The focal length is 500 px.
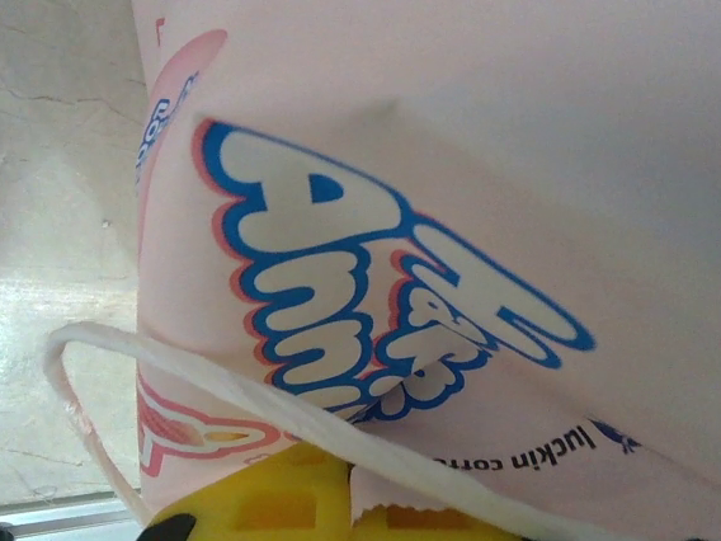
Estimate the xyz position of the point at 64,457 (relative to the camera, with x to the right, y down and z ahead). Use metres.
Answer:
(-0.175, 0.110, 0.286)

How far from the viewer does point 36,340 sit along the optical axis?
0.25 metres

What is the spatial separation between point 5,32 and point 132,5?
0.175ft

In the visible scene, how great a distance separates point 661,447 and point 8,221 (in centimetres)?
26.6

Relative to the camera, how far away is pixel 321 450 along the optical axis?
0.262 feet

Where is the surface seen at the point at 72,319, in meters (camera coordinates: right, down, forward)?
(-0.153, 0.026, 0.260)

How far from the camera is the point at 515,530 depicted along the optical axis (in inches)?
2.34

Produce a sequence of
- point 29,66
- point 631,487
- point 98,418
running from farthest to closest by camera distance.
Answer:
point 98,418 → point 29,66 → point 631,487

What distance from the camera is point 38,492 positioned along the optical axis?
28.5cm

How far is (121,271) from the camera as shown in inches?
10.37

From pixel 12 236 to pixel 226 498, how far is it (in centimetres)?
22.8

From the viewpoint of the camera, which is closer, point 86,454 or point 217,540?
point 217,540

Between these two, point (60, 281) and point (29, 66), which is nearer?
point (29, 66)

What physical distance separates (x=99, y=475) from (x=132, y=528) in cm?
5.4

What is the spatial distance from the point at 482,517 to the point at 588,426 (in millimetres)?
32

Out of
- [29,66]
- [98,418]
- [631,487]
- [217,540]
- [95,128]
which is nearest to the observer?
[217,540]

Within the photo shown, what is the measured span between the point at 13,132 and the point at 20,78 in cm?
2.4

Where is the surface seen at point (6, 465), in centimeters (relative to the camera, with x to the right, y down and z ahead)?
(-19.8, 10.9, 27.0)

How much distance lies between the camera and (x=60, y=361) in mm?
259

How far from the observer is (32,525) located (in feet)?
0.95

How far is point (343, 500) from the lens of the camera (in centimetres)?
6.6

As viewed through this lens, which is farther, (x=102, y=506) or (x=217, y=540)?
(x=102, y=506)

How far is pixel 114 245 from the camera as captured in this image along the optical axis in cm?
25.7
